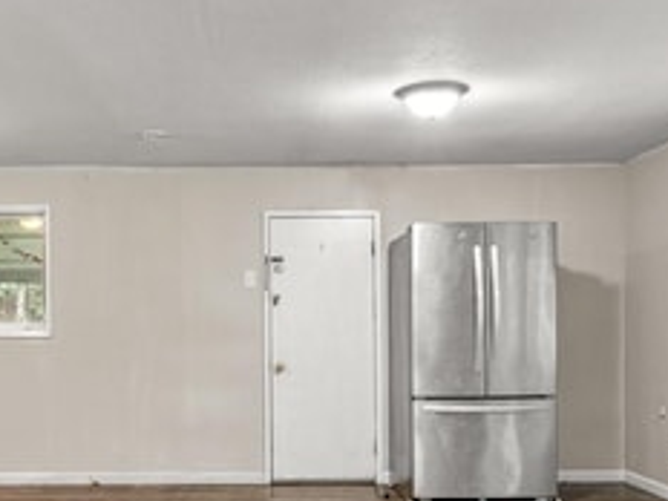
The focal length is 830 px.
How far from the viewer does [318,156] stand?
569 cm

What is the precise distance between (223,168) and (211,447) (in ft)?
6.58

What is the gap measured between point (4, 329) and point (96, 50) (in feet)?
9.85

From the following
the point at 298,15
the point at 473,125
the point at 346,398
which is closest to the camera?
the point at 298,15

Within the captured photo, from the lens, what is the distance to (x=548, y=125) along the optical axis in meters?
5.03

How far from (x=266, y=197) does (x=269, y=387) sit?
1.36 meters

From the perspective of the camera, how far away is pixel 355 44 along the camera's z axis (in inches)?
138

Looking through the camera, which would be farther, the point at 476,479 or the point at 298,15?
the point at 476,479

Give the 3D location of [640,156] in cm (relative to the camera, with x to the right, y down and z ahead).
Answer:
(205, -60, 597)

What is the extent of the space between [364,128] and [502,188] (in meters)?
1.60

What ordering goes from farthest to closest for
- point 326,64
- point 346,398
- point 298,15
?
point 346,398
point 326,64
point 298,15

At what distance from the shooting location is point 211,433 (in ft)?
19.0

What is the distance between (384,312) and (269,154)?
1422mm

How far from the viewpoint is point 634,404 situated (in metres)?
5.90

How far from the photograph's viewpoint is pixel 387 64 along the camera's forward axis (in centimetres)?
379

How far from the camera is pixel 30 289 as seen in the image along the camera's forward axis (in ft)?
19.1

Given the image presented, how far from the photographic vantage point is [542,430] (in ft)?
17.1

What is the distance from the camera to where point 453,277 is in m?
5.26

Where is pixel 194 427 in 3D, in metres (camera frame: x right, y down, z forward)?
(-1.02, 1.28, 5.78)

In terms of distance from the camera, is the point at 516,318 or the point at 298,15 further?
the point at 516,318

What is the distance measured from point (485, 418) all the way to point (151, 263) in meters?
2.54

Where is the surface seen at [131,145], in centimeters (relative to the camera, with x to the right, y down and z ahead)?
(-130, -65, 520)

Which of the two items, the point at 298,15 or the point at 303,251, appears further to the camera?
the point at 303,251
